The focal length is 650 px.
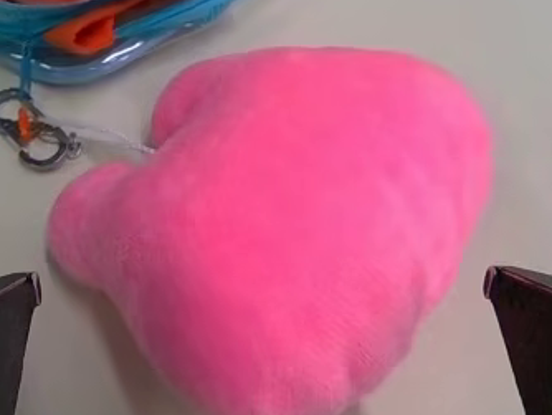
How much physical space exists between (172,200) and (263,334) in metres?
0.027

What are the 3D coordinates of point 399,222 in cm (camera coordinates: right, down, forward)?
(2.2, 0.3, 11.7)

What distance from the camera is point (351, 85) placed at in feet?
0.424

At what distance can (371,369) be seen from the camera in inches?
4.49

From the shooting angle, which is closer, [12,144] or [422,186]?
[422,186]

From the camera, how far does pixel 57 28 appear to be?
0.175 meters

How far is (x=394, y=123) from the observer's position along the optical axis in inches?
4.91

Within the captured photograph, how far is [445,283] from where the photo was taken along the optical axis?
132 millimetres

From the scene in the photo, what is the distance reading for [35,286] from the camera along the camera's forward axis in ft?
0.328

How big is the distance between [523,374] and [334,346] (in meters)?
0.029

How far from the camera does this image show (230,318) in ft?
0.341

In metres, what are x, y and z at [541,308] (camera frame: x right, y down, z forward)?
(0.036, 0.014, 0.089)

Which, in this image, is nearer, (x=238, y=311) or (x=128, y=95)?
(x=238, y=311)

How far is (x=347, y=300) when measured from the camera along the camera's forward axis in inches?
4.30

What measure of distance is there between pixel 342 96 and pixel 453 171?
0.027m

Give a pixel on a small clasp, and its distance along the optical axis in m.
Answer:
[33,133], 0.177 m
